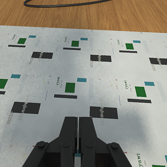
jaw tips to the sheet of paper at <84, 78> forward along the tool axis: 5.1 cm
